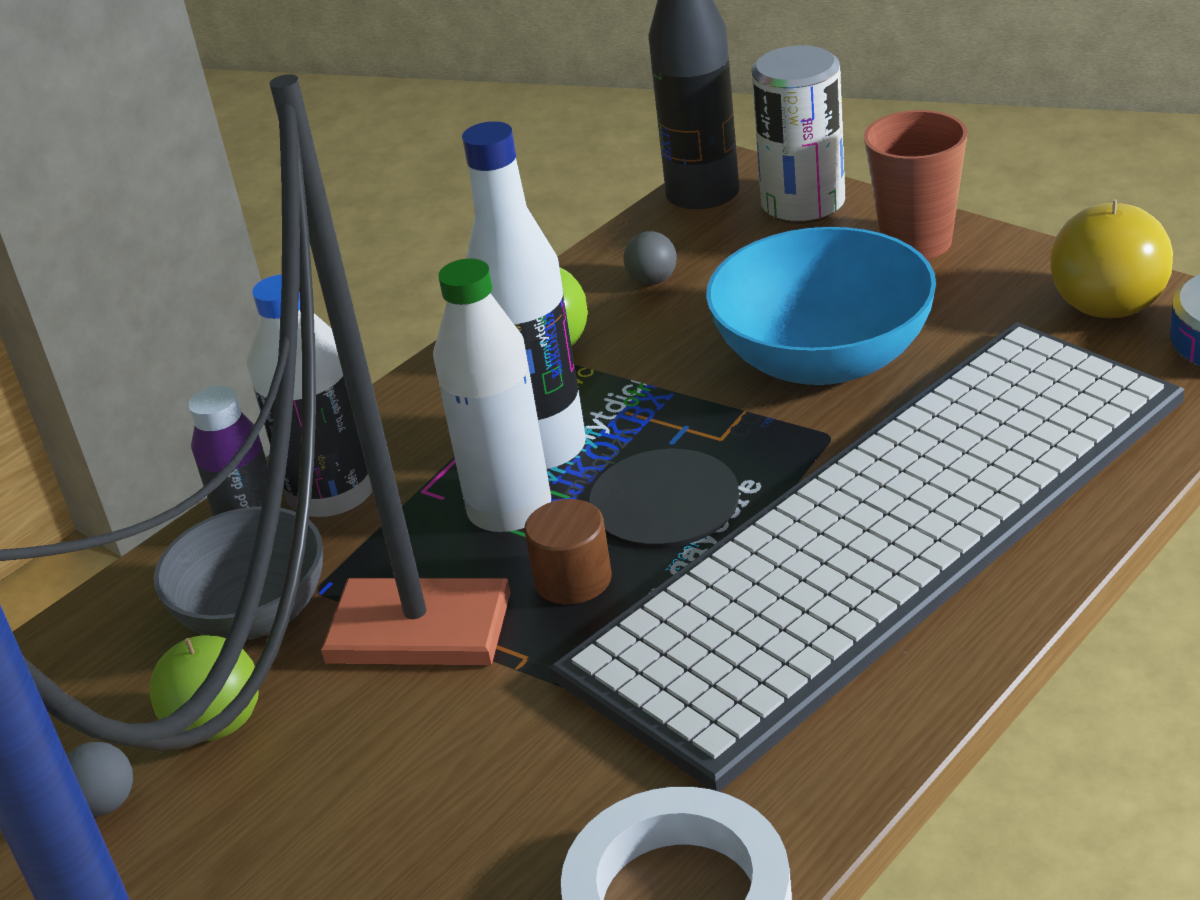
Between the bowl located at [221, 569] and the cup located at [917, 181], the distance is 0.56 meters.
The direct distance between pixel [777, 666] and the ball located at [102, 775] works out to 0.37 meters.
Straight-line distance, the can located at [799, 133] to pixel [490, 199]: 0.35 meters.
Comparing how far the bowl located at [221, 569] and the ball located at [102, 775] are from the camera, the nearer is the ball.
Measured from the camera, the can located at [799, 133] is 1.32 meters away.
